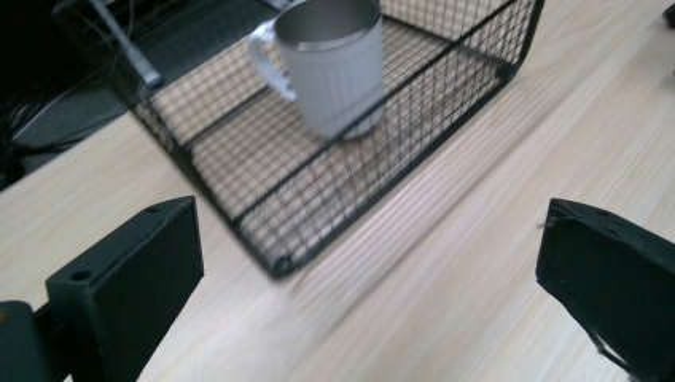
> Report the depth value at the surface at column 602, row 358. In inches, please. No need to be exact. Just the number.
8
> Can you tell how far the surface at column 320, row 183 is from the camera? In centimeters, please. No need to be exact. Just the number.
32
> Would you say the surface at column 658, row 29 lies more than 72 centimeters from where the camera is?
No.
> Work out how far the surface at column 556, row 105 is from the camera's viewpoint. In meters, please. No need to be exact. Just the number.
0.33
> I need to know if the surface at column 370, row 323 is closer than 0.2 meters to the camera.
No.
